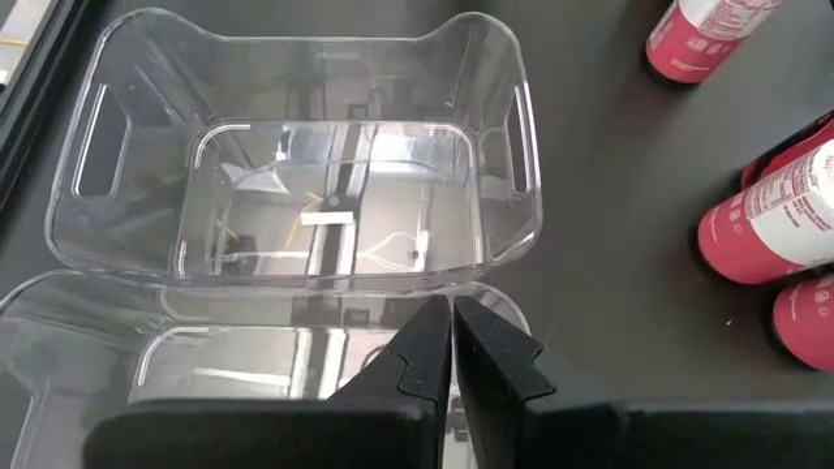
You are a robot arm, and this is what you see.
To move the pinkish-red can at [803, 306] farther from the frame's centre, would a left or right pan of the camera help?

left

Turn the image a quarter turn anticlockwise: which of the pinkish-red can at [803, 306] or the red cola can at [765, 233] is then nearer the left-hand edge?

the red cola can

